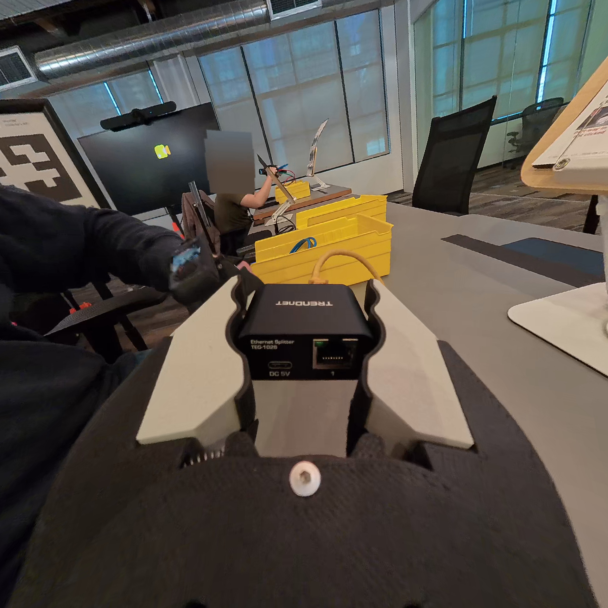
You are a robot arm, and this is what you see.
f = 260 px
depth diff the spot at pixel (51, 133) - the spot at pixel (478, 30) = -3.44 m
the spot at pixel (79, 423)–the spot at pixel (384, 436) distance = 0.37 m
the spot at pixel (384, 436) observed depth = 0.07 m
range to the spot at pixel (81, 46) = 3.25 m
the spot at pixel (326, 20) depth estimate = 3.93 m
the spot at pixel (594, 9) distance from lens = 3.96 m
